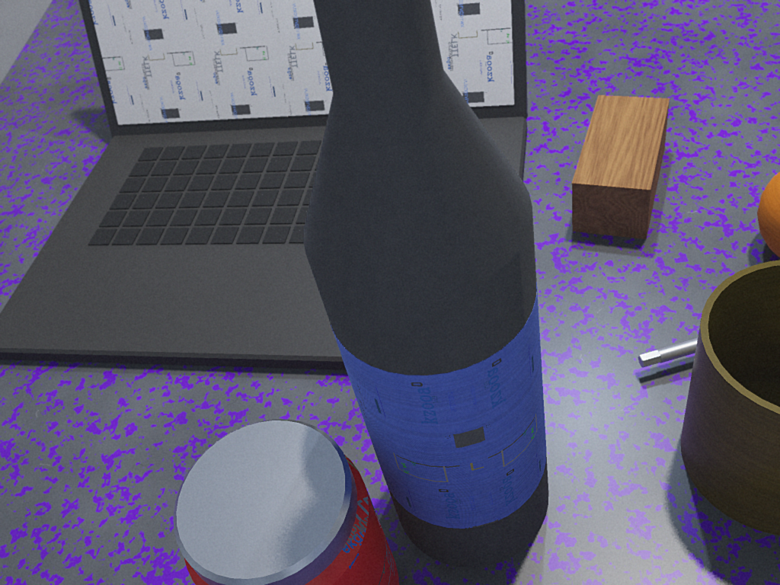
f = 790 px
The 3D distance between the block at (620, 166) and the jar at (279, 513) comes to 30.4 cm.
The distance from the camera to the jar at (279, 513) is 29.4 cm.
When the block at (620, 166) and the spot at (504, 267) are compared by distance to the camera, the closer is the spot at (504, 267).
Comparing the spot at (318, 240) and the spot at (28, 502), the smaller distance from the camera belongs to the spot at (318, 240).
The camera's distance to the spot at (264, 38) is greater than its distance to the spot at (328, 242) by 35.4 cm.
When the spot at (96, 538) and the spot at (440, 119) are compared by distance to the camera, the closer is the spot at (440, 119).
